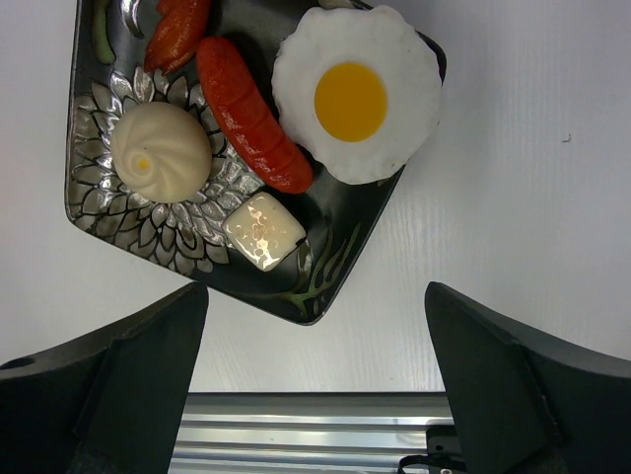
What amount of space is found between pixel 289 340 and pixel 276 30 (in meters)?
0.217

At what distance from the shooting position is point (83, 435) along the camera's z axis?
0.073 metres

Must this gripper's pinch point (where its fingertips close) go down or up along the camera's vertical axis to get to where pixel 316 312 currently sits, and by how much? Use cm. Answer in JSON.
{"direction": "down", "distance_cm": 2.8}

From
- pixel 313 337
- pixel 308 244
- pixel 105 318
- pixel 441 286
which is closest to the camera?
pixel 441 286

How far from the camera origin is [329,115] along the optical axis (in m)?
0.206

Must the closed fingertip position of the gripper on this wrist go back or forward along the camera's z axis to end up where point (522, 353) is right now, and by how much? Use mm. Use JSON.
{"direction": "back", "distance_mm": 69}

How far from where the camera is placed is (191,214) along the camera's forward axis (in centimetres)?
26.4

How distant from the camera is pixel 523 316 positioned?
0.867 ft

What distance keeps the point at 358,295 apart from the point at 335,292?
0.035 m

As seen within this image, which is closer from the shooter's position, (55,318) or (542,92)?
(542,92)

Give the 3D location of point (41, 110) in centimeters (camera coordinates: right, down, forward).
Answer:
(-18.7, -8.8, 25.8)

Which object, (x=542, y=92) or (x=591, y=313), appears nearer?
(x=542, y=92)

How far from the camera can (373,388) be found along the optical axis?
314mm

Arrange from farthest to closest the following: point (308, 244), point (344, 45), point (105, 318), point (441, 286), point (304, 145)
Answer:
point (105, 318) > point (308, 244) > point (304, 145) > point (344, 45) > point (441, 286)

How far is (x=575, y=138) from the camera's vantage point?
0.696ft

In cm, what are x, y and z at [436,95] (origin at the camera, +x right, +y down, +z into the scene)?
(5.6, -7.0, 18.4)

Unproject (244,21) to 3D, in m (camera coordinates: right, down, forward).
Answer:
(-0.040, -0.116, 0.203)

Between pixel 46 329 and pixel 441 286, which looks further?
pixel 46 329

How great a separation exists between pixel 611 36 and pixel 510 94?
0.165ft

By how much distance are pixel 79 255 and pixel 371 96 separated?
0.260 m

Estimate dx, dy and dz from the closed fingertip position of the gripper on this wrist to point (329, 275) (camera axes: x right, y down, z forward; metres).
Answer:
(0.008, 0.002, 0.102)

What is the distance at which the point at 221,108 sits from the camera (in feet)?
0.663

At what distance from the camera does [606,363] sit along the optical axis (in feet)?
0.234

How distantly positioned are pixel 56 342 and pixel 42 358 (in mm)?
343

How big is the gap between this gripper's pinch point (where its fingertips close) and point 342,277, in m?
0.097

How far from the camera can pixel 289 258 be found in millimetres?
256
